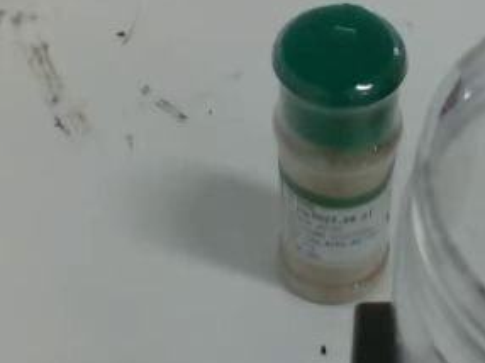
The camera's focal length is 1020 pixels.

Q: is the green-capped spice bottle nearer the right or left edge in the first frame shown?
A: right
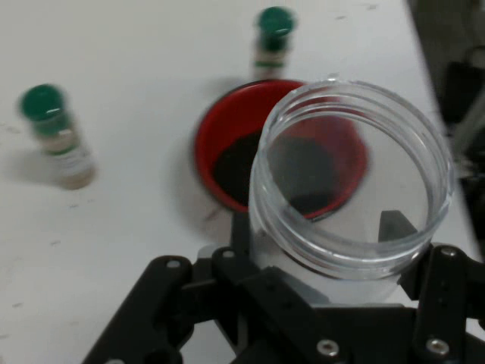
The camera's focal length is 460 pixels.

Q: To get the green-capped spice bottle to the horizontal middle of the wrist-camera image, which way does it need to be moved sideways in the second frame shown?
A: right
